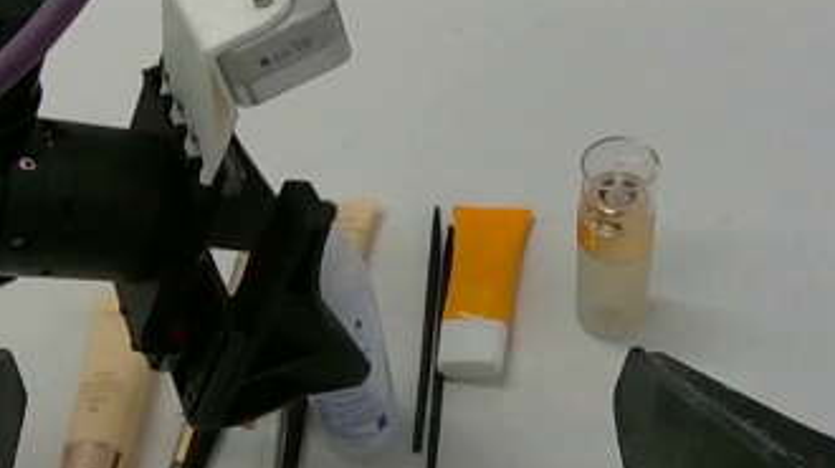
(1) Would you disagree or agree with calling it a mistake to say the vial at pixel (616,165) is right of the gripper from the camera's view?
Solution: disagree
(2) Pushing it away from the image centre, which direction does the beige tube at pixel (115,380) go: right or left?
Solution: left
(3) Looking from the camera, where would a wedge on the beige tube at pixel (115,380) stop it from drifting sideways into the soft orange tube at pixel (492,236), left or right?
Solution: right
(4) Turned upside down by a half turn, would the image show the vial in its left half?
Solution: yes
